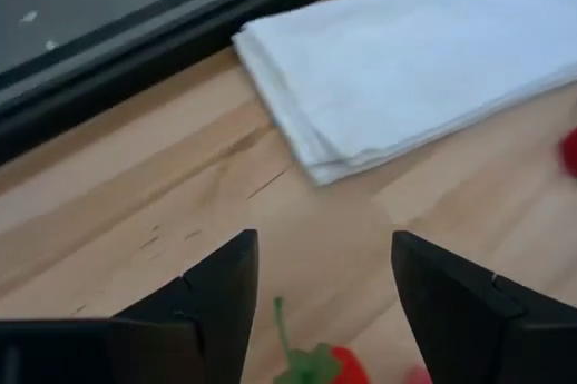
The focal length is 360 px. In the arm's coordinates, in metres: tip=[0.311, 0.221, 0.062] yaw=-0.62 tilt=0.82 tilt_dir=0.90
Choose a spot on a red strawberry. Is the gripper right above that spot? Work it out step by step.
Red strawberry: at (323, 365)
Going straight down, the gripper lands at: (307, 293)
Offset right in the picture ≈ 0.007 m
Offset up in the picture ≈ -0.031 m
Picture right, in the arm's axes = (cos(yaw), sin(yaw)) = (cos(-0.62), sin(-0.62)) = (0.814, -0.581)
Picture up, in the arm's axes = (-sin(yaw), cos(yaw)) = (0.581, 0.814)
Move = offset right · picture right + offset up · picture up = 0.007 · (0.814, -0.581) + (-0.031) · (0.581, 0.814) = (-0.012, -0.029) m
Goal = tip + move = (0.311, 0.221) + (-0.012, -0.029) = (0.299, 0.192) m
Length of the move = √((-0.012)² + (-0.029)²) = 0.031 m
Lined up (within 0.02 m)? 0.031 ≥ 0.02, so no
